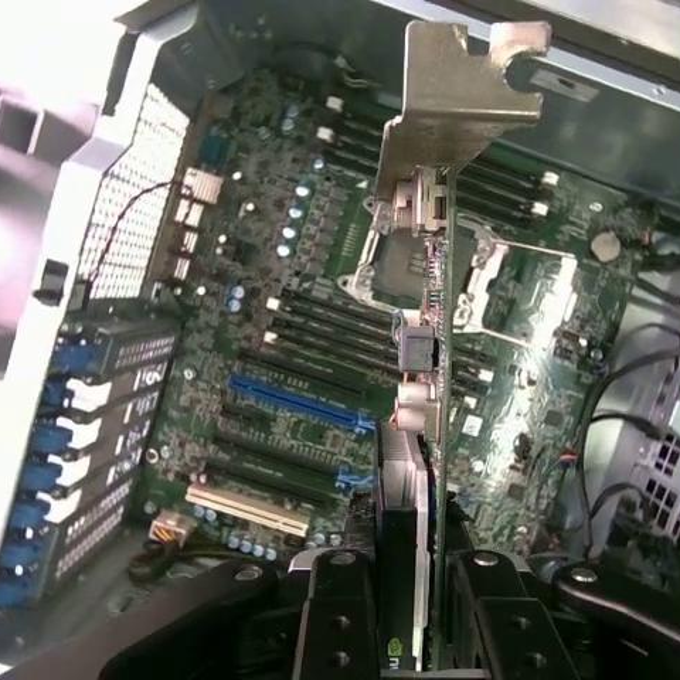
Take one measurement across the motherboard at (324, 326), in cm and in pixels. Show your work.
True span ≈ 29.8 cm
Edges: (161, 272), (578, 412)
Span in the image = sqrt((578 - 161)^2 + (412 - 272)^2) = 440 px
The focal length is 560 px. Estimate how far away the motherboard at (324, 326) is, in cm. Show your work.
Distance = focal length * true span / span in the image = 560 * 29.8 / 440 = 37.9 cm
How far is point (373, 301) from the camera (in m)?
0.38
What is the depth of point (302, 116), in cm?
36.9
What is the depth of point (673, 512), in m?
0.37
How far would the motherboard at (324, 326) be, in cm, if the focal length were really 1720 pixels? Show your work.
Distance = focal length * true span / span in the image = 1720 * 29.8 / 440 = 116.5 cm
